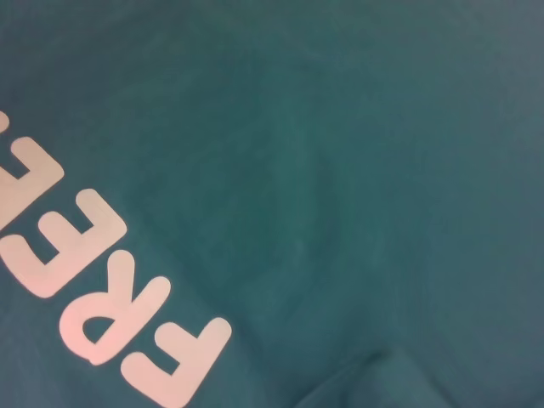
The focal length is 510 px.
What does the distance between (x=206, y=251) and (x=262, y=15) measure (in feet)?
0.56

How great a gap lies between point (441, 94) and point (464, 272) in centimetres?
12.9

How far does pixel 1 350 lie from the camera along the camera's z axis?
225mm

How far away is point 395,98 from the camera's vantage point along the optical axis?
34.8 centimetres

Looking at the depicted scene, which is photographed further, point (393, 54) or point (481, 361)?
point (393, 54)

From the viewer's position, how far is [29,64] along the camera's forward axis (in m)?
0.28

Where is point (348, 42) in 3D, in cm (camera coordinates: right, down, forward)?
(4.9, -11.2, 35.6)

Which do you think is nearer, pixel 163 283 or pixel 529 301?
pixel 163 283

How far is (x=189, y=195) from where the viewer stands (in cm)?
27.9

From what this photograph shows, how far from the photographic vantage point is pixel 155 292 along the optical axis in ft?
0.83

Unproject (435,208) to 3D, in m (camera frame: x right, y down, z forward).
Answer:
(0.098, 0.002, 0.321)

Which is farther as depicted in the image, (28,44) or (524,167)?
(524,167)

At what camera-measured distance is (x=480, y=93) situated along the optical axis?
0.37 metres

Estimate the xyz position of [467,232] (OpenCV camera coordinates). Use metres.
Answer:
(0.117, 0.017, 0.321)

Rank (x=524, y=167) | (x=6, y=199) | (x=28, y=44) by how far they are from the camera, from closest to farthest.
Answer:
(x=6, y=199) < (x=28, y=44) < (x=524, y=167)

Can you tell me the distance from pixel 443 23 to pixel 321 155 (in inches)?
6.46

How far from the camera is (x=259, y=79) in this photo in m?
0.32

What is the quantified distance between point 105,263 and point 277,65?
0.16 meters

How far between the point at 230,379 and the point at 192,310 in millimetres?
38

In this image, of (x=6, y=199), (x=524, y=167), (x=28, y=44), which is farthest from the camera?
(x=524, y=167)

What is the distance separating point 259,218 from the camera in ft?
0.94

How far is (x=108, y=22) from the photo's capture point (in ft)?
1.01

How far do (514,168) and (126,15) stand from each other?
0.27 m
